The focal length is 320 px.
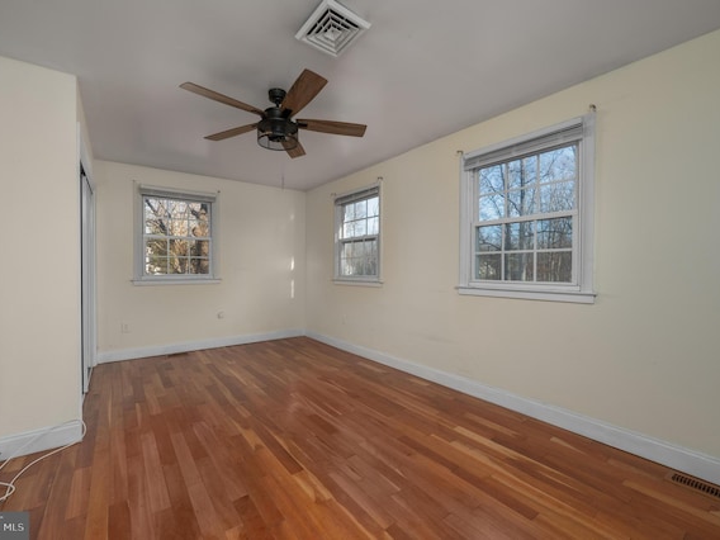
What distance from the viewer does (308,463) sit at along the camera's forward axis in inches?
78.0

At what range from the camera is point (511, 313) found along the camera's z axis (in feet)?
9.33

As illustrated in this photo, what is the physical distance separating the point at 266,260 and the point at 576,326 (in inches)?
167

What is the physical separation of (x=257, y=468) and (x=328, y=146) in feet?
10.0

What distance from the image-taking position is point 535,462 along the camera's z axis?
2.07m

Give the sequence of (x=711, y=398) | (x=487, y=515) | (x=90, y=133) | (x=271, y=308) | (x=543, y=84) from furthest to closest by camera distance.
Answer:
(x=271, y=308), (x=90, y=133), (x=543, y=84), (x=711, y=398), (x=487, y=515)

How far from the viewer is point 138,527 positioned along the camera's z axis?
145 cm

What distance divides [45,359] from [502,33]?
355 centimetres

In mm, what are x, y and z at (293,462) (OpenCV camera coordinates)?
(-418, 1190, 1994)

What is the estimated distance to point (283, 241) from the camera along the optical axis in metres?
5.47

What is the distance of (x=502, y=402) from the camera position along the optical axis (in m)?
2.87

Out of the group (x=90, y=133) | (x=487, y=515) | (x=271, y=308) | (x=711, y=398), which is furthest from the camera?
(x=271, y=308)

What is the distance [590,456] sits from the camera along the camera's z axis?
215cm

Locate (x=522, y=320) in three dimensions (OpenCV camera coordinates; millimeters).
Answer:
(1353, 419, 2770)

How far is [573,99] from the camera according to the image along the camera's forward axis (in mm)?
2481

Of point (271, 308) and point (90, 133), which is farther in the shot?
point (271, 308)

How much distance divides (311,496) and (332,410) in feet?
3.41

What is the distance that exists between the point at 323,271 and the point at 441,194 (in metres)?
2.47

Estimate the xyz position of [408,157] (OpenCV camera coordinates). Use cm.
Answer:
(55, -129, 376)

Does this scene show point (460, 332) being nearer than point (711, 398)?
No

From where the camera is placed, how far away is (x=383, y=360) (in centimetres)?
408

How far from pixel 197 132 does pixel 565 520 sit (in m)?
3.99

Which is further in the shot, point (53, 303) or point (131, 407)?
point (131, 407)
